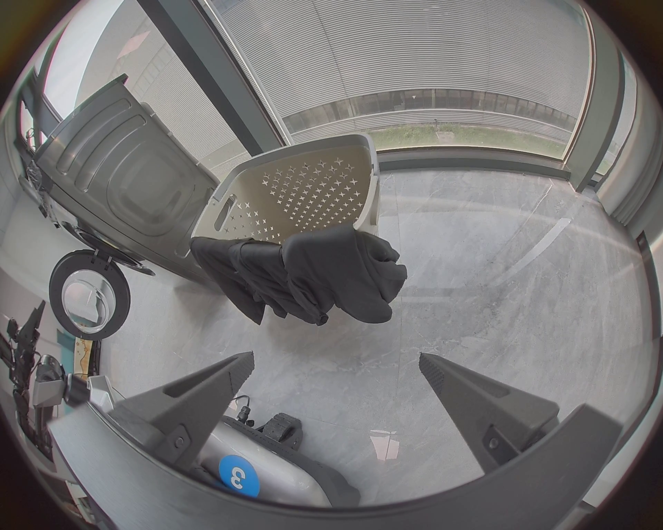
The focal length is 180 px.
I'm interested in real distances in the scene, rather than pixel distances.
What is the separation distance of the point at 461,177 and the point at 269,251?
78.4cm

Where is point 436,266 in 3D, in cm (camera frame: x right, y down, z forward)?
(31.6, 0.4, 49.4)

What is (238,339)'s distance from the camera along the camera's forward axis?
23.62 inches

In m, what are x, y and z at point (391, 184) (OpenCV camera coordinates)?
(0.245, -0.334, 0.682)

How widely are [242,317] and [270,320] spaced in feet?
0.451

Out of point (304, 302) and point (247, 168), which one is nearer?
point (304, 302)

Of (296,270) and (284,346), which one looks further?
(284,346)

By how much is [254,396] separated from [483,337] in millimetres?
726

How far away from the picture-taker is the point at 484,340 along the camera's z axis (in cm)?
36.7

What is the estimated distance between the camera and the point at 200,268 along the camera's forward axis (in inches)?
22.04

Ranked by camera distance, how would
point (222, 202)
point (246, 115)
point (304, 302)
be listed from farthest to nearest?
point (246, 115) > point (222, 202) > point (304, 302)

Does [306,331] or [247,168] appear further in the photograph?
[306,331]

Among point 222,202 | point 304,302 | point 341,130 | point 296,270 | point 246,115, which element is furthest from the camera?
point 341,130

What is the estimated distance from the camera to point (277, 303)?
402 mm

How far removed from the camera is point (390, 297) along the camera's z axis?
0.317 meters

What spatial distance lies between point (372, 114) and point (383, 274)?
686 millimetres

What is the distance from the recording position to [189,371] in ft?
2.000

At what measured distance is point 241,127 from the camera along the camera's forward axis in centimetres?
50.8

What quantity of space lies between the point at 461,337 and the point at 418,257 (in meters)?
0.264

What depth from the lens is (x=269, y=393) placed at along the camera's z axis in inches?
19.11

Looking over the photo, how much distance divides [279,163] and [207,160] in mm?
778

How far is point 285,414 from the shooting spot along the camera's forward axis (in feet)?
1.316

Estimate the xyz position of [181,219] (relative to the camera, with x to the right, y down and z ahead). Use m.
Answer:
(-0.504, -0.153, 0.484)
